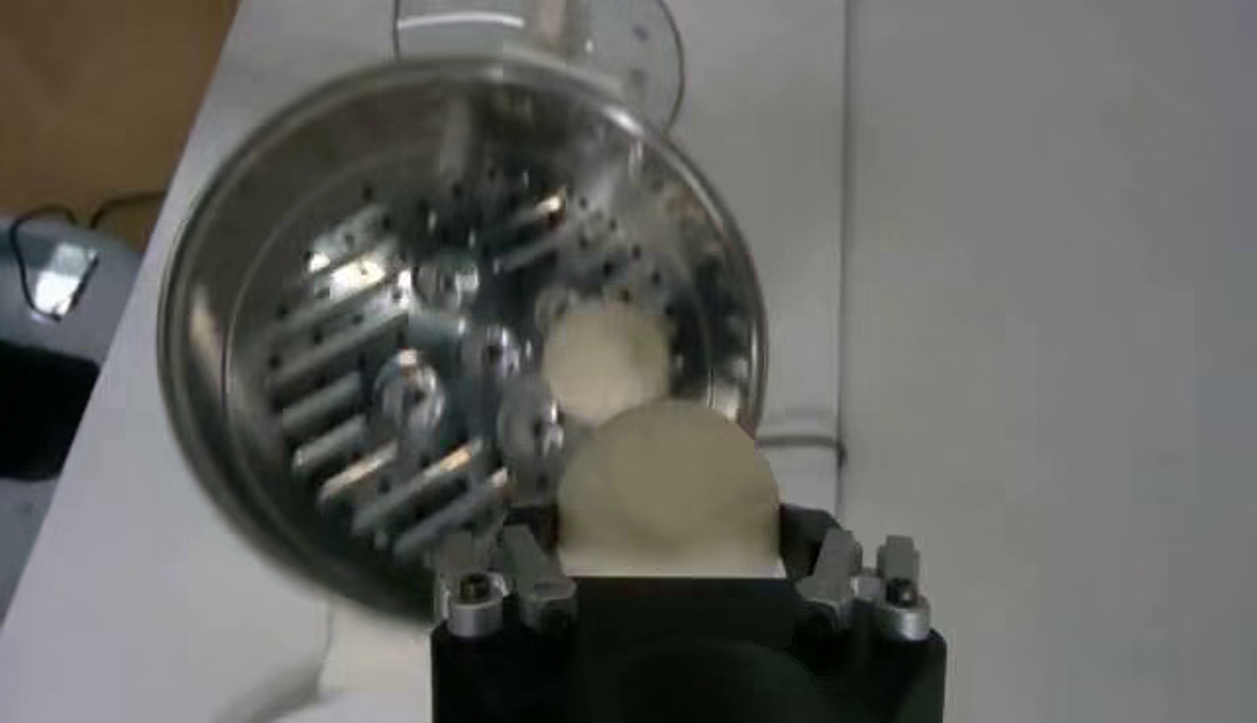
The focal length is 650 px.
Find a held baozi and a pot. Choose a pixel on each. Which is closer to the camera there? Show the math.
Held baozi: at (666, 492), depth ~ 22.7 cm
Pot: at (297, 256), depth ~ 37.2 cm
Comparison: 22.7 < 37.2
Closer to the camera: held baozi
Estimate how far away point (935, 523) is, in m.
0.474
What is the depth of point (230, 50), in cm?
56.2
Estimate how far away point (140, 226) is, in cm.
115.2
